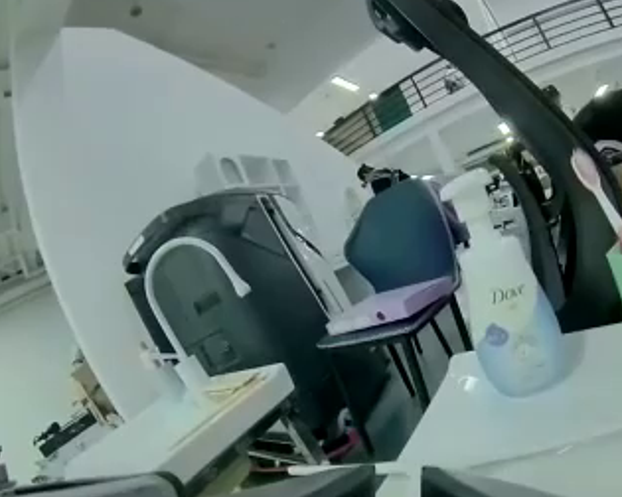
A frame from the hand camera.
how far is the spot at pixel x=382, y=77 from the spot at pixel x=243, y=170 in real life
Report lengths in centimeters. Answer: I'd say 441.1cm.
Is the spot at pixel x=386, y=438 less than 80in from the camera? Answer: Yes
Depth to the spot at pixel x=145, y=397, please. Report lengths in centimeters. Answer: About 102.2cm.
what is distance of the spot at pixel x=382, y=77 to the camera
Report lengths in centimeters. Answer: The depth is 568.4cm.
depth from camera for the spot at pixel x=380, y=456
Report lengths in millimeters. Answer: Close to 797mm.
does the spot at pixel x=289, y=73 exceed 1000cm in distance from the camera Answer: No
